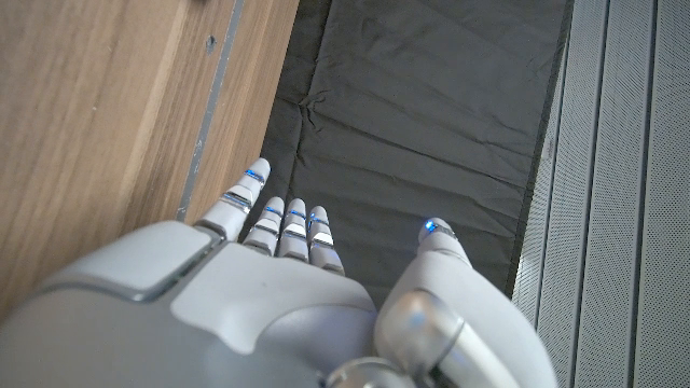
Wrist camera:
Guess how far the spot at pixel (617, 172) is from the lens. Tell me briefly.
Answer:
44.2 inches or so.
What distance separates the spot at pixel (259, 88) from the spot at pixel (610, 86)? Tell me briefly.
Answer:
roughly 68.6 inches
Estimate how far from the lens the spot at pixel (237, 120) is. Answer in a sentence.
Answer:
Its depth is about 12.7 inches.
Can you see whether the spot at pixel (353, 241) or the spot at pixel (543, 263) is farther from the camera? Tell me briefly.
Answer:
the spot at pixel (543, 263)
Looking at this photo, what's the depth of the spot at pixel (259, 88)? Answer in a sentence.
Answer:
The depth is 15.2 inches.
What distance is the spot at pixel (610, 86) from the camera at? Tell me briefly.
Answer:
47.5 inches.
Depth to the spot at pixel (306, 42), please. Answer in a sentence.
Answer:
Its depth is about 24.2 inches.
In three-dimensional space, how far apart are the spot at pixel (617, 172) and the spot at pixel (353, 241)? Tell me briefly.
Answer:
roughly 53.9 inches
